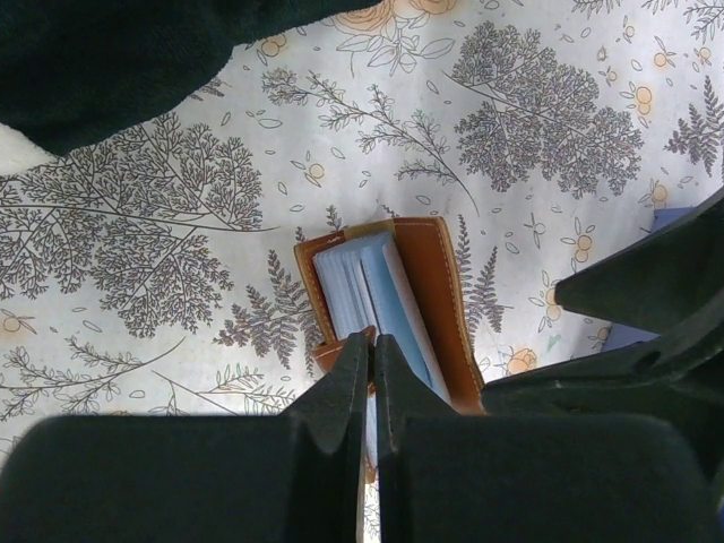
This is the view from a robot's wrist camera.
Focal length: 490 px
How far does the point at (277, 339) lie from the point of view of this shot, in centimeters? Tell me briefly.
The distance between the lens and the point at (277, 339) is 25.1 cm.

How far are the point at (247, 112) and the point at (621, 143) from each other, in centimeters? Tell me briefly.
The Euclidean distance from the point at (247, 112) to the point at (621, 143) measures 21.5 cm.

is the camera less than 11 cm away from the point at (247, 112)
no

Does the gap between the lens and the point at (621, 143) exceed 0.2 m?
yes

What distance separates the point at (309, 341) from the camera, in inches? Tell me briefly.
The point at (309, 341) has a depth from the camera of 10.0 in.

